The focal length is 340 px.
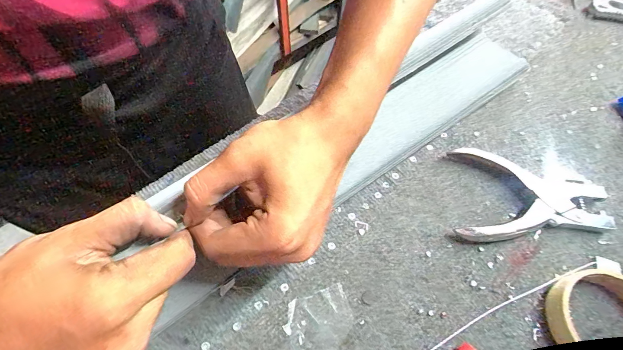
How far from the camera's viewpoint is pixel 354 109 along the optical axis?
0.772ft

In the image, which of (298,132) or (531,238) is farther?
(531,238)

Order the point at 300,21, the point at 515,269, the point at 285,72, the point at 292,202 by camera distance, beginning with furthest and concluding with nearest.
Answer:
the point at 285,72, the point at 300,21, the point at 515,269, the point at 292,202

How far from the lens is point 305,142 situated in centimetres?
22.4

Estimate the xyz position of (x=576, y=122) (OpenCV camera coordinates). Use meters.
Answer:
(0.306, -0.061, 0.386)

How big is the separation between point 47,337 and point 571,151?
18.74 inches

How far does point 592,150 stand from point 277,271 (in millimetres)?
368

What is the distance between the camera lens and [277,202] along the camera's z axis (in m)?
0.211

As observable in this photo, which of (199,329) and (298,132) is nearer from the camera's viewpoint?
(298,132)

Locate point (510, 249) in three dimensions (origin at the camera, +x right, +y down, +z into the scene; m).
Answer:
(0.191, 0.071, 0.321)

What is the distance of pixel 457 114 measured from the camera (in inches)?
15.02

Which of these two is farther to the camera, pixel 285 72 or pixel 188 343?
pixel 285 72

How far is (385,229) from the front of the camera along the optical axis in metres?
0.328

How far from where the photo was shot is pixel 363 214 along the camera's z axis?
33.4 centimetres

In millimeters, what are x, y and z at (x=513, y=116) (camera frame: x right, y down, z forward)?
(241, -70, 398)

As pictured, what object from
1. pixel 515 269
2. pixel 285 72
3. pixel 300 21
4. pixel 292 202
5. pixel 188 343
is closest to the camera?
pixel 292 202

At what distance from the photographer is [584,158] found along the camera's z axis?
14.53 inches

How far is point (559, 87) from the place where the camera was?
1.383 ft

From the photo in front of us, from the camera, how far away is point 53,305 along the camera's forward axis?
16.6 centimetres

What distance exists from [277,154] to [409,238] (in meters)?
0.174

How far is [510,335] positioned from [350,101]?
242 mm

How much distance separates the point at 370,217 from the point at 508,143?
0.187 meters

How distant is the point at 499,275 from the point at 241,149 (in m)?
0.260
